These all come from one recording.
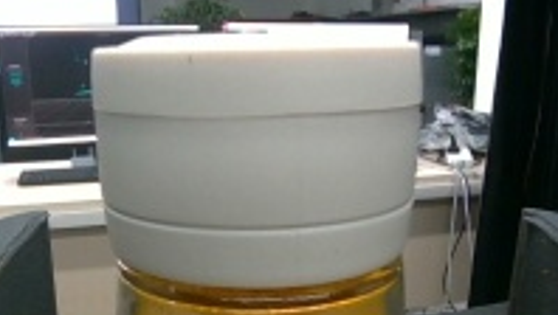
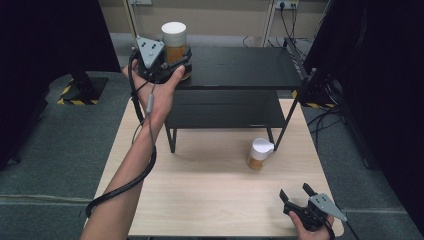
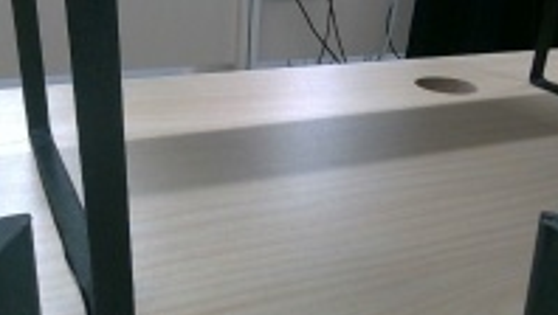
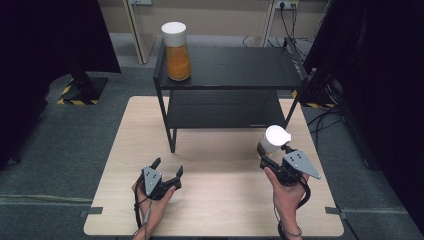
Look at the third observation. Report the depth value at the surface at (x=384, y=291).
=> about 0.25 m
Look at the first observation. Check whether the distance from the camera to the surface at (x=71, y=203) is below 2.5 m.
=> yes
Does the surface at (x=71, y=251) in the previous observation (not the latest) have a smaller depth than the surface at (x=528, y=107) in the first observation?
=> yes
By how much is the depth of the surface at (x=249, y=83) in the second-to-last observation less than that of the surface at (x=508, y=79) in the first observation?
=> 0.68 m
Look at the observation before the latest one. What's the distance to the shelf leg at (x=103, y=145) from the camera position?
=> about 0.19 m
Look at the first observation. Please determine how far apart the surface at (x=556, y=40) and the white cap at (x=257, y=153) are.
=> about 1.20 m
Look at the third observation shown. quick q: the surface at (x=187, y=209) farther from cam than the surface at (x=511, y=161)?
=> no
